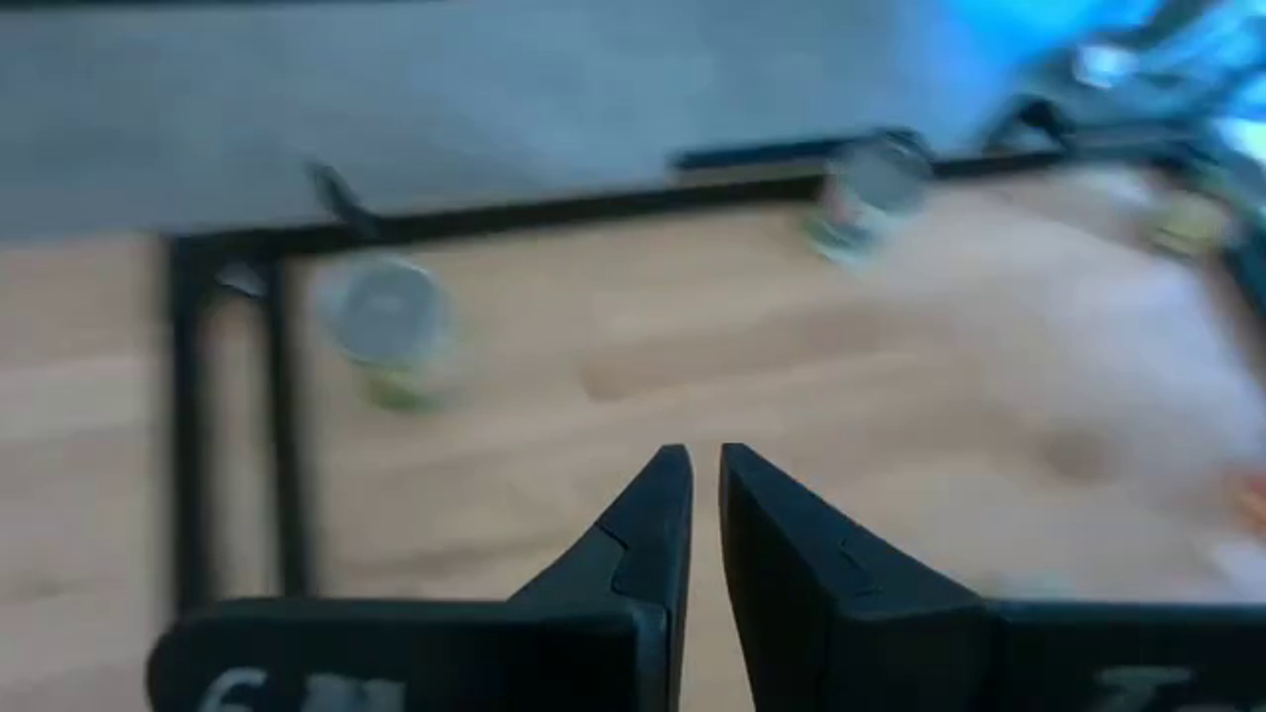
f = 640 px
Would you mind estimating how wide the can @ [384, 307] is? About 6.3 cm
